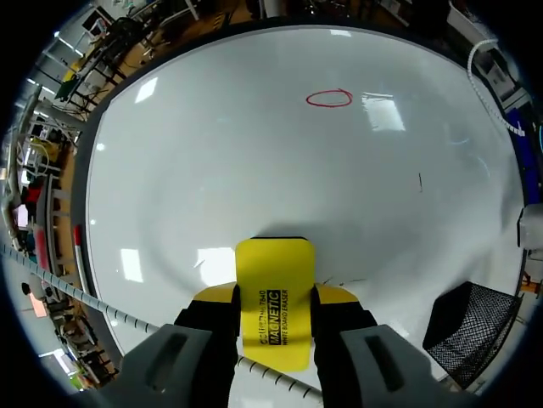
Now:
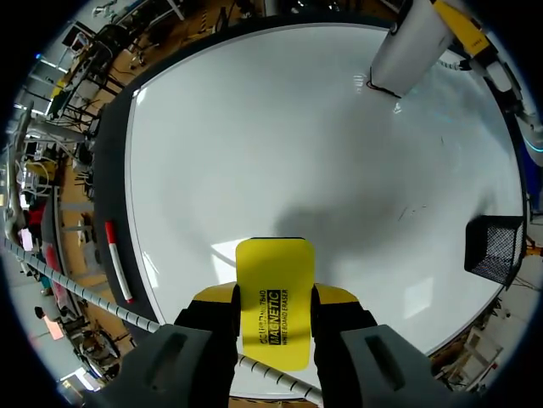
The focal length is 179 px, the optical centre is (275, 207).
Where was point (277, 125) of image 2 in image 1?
[181, 161]
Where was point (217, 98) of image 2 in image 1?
[147, 125]
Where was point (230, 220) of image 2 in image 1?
[139, 254]
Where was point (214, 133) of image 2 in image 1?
[137, 165]
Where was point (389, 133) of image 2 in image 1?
[323, 171]
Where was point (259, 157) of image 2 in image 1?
[161, 197]
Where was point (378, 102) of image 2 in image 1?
[318, 124]
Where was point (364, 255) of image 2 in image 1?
hidden
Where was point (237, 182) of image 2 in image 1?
[144, 219]
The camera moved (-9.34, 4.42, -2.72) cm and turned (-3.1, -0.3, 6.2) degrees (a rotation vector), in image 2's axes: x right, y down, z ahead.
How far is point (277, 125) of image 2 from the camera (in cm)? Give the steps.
Same point in image 1: (181, 161)
Lens distortion: too large to triangulate
Depth by eye ≈ 17.3 cm
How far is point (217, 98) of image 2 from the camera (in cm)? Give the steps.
Same point in image 1: (147, 125)
Lens distortion: too large to triangulate
Depth by eye ≈ 18.2 cm
